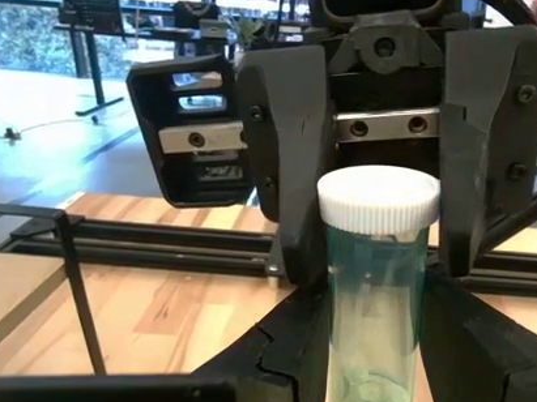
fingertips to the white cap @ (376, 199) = 3.4 centimetres
